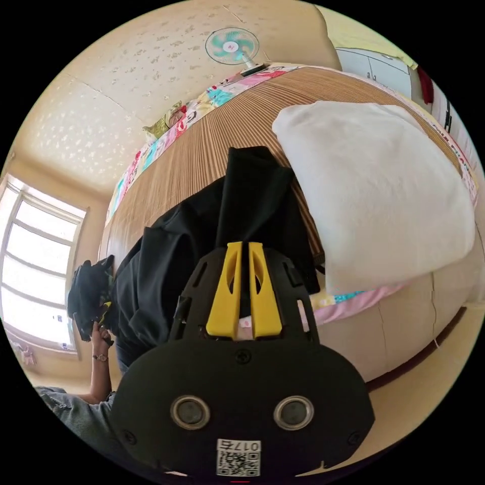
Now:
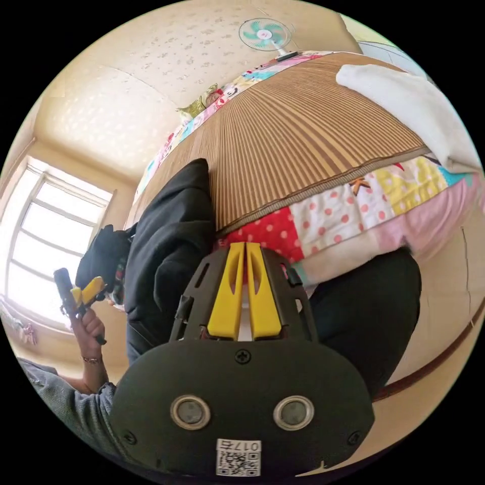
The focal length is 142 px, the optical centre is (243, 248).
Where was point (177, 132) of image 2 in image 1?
[143, 152]
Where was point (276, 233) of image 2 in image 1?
hidden
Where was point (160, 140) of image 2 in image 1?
[129, 158]
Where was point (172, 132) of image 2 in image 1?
[139, 150]
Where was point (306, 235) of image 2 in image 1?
hidden
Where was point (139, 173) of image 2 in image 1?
[109, 189]
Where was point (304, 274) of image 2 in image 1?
hidden
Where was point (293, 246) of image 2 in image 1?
hidden
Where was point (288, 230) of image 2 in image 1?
hidden
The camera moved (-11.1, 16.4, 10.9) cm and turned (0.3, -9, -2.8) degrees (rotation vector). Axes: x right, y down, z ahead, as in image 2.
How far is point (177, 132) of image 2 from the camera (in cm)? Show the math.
In image 1: (143, 152)
Lens distortion: too large to triangulate
Depth by eye ≈ 109.6 cm
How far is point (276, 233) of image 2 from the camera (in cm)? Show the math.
In image 1: hidden, so can't triangulate
Depth by eye ≈ 18.8 cm
